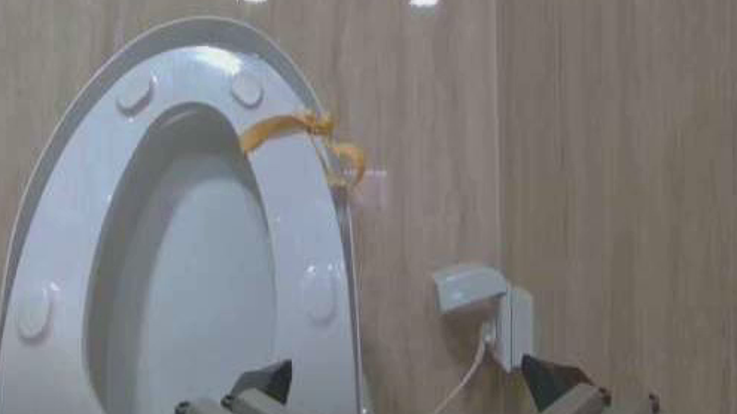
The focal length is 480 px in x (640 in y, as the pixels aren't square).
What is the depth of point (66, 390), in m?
0.46
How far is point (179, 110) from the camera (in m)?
0.56
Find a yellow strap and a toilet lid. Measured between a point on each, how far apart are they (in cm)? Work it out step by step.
Yellow strap: at (279, 125), depth ≈ 54.8 cm
Toilet lid: at (176, 262), depth ≈ 57.8 cm
Gap in the image plane ≈ 17.7 cm
Depth gap = 57.8 − 54.8 = 3.0 cm
Total distance = √(gap in the image plane² + depth gap²) = √(17.7² + 3.0²) = 18.0 cm
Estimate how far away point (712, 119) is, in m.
0.37
